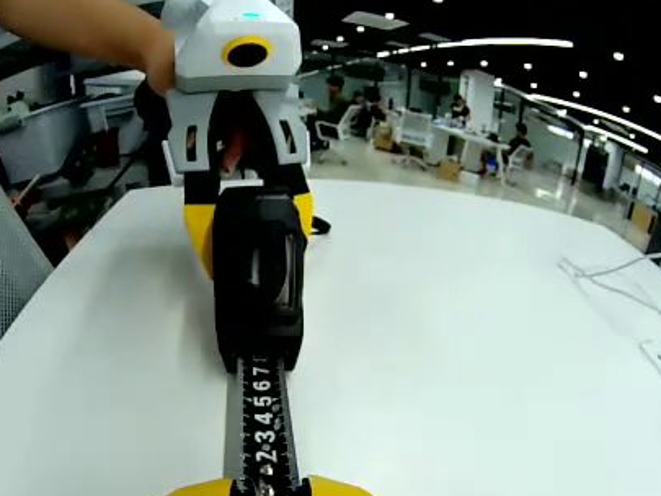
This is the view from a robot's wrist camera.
Input: What's the camera depth reading for the point at (150, 305)?
Options: 12 cm | 23 cm | 89 cm | 45 cm
Output: 23 cm
Input: Tell me how far it is between the point at (410, 398) and the blade at (263, 421).
Options: 1 cm | 9 cm | 2 cm | 4 cm
Output: 9 cm
Input: Find which of the point at (441, 136) and the blade at (263, 421) lies farther from the camera.
Options: the blade at (263, 421) | the point at (441, 136)
Output: the point at (441, 136)
